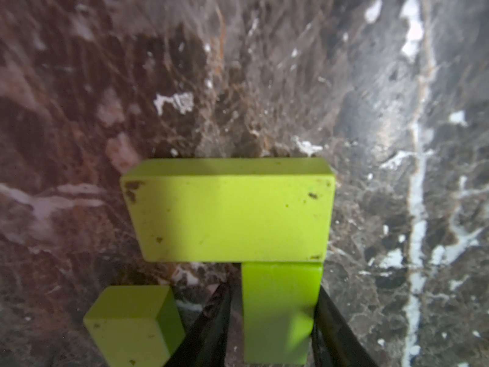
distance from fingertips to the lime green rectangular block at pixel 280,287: 2.5 cm.
